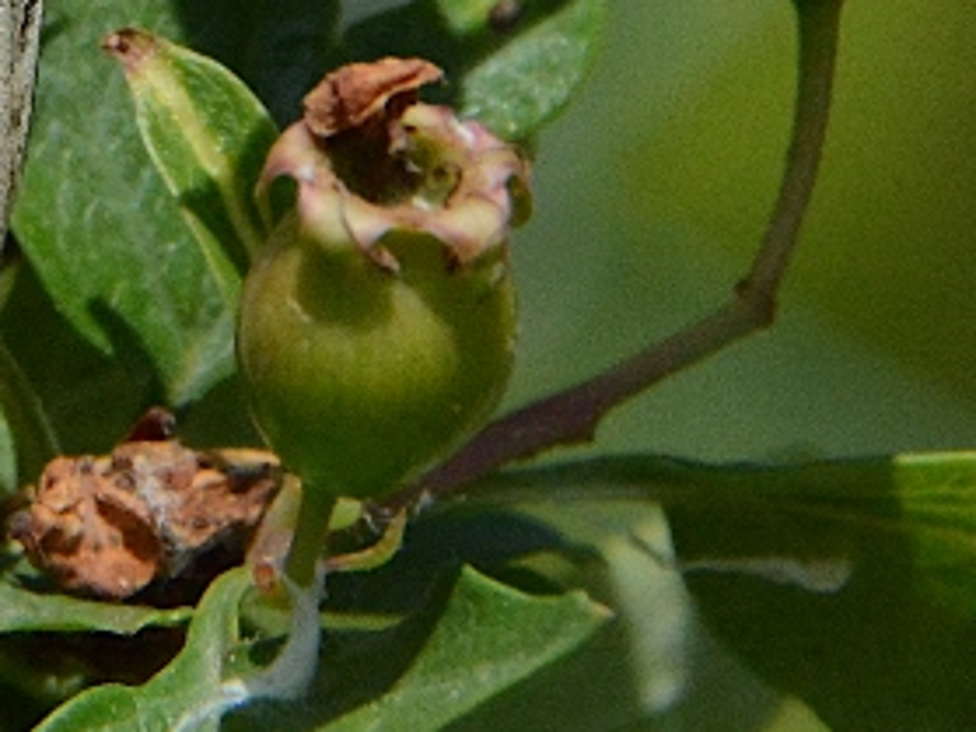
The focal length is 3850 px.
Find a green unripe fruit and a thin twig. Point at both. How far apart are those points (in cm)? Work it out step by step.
Green unripe fruit: pixel (383, 281), depth ~ 7.4 cm
Thin twig: pixel (704, 330), depth ~ 8.4 cm
Difference across the image ~ 0.8 cm
Depth difference = 8.4 - 7.4 = 1.0 cm
Total distance = sqrt(difference across the image**2 + depth difference**2) = sqrt(0.8**2 + 1.0**2) = 1.3 cm
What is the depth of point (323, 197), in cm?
7.4
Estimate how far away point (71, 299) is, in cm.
8.7
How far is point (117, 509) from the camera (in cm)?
8.2
